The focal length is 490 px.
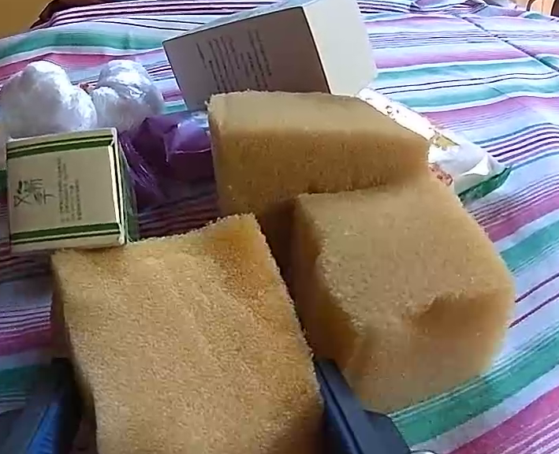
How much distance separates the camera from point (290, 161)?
151 mm

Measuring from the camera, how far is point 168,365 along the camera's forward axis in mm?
98

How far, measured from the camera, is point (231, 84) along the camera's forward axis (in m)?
0.24

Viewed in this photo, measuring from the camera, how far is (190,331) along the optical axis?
0.345ft

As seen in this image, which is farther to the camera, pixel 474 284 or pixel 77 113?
pixel 77 113

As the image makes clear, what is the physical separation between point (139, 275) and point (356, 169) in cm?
8.3

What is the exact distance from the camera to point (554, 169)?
22.5 centimetres

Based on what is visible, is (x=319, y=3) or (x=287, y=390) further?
(x=319, y=3)

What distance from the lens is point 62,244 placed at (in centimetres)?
11.0

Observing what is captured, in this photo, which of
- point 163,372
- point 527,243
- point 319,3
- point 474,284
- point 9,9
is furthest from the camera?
point 9,9

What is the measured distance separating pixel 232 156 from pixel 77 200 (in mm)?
50

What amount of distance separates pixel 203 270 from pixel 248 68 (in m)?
0.14

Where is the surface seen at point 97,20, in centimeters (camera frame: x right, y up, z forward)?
(-14.6, 17.5, 35.7)

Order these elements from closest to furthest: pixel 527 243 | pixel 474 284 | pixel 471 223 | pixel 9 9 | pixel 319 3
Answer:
1. pixel 474 284
2. pixel 471 223
3. pixel 527 243
4. pixel 319 3
5. pixel 9 9

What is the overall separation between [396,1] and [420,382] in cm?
51.4

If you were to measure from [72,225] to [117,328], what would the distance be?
3.0cm

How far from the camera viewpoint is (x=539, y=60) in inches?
14.38

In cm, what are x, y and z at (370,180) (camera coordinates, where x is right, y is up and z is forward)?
(3.1, 1.6, 16.4)

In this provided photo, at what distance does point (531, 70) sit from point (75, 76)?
362mm

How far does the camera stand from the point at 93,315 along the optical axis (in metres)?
0.10

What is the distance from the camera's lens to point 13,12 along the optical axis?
2.414 ft

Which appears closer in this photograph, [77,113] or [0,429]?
[0,429]

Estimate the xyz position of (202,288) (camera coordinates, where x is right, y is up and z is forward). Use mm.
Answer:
(-18, -15, 113)
